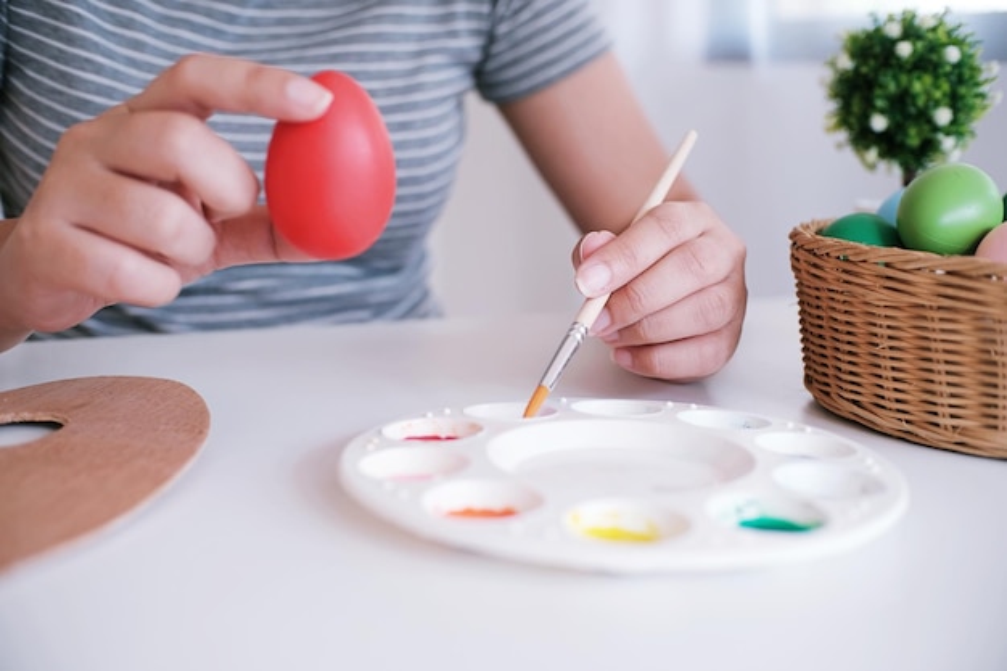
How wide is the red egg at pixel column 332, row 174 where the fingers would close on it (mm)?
44 mm
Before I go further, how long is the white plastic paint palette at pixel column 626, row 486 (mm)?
173 mm
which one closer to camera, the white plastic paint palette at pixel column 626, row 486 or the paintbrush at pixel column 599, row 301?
The white plastic paint palette
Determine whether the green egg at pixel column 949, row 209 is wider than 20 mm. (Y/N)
Y
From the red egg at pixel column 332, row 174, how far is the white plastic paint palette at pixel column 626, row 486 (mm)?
144 mm
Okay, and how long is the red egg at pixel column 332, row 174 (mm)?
63 mm
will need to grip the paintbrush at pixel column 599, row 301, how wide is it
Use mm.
7 mm
